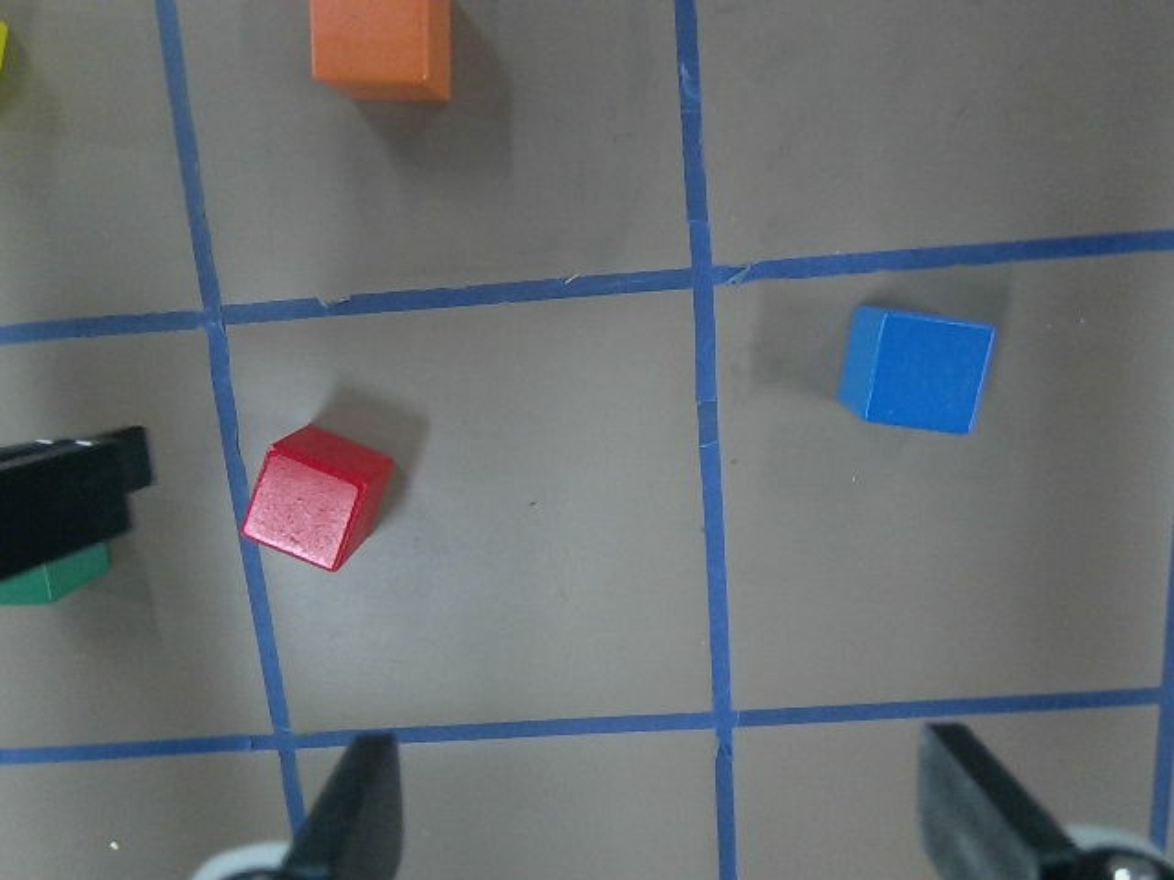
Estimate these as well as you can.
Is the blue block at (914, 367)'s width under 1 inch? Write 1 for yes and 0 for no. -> 0
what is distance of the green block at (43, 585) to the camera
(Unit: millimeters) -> 412
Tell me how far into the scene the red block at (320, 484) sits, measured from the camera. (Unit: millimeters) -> 394
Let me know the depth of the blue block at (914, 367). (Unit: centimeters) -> 37.2
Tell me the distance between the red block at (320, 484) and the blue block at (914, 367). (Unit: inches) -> 10.7
